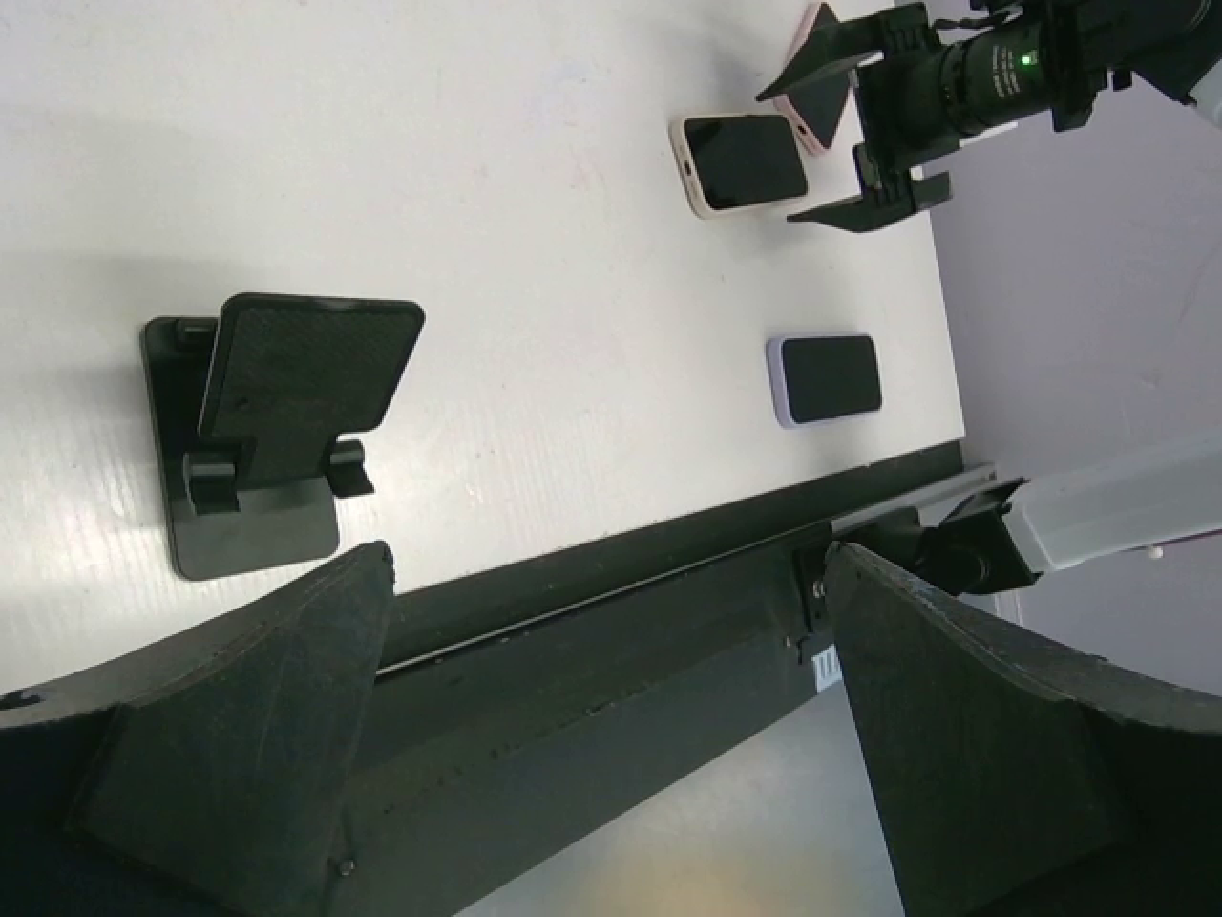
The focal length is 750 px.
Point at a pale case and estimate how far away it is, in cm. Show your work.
Pixel: (825, 377)
Edge pixels: (818, 338), (831, 419)
Apparent size = √((831 - 818)² + (419 - 338)²) = 82 px
True size ≈ 7.0 cm
Depth = focal length × true size / apparent size = 750 × 7.0 / 82 = 64.0 cm
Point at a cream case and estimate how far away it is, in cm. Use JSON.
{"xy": [739, 161], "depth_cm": 59.0}
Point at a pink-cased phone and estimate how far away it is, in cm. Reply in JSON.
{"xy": [823, 107], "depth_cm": 67.5}
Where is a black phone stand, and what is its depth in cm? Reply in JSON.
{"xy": [287, 411], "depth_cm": 27.0}
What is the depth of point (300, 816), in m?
0.10
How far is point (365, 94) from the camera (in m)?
0.39
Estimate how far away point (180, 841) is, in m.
0.08
